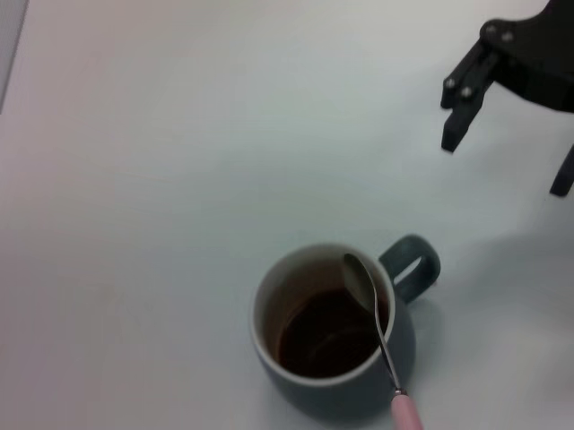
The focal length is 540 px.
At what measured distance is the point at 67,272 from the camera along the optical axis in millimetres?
449

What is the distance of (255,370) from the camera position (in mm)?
368

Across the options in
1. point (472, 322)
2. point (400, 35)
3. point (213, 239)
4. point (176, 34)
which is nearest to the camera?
point (472, 322)

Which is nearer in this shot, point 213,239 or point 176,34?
point 213,239

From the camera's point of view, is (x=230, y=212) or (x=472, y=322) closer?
(x=472, y=322)

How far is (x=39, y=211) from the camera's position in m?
0.491

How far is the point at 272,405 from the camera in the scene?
354 millimetres

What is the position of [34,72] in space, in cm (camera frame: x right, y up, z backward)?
(-26.5, 15.7, -59.3)

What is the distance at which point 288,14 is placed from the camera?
0.537m

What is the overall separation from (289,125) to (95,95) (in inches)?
8.43

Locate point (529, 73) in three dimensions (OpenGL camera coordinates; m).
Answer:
(0.119, 0.070, -0.265)

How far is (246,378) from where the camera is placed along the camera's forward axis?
0.367 metres

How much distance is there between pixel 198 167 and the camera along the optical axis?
469 mm

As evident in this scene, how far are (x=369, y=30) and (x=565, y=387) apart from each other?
1.098 ft

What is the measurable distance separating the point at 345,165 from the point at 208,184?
0.380 feet

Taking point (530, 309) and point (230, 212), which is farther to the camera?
point (230, 212)

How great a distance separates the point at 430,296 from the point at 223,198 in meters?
0.181

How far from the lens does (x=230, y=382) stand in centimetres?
36.8

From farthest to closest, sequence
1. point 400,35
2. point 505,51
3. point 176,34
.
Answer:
point 176,34
point 400,35
point 505,51

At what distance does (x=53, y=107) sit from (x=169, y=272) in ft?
0.818

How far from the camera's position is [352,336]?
0.353 meters

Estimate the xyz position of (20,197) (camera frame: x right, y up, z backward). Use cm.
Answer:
(-23.9, 1.8, -50.6)

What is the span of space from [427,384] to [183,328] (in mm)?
173
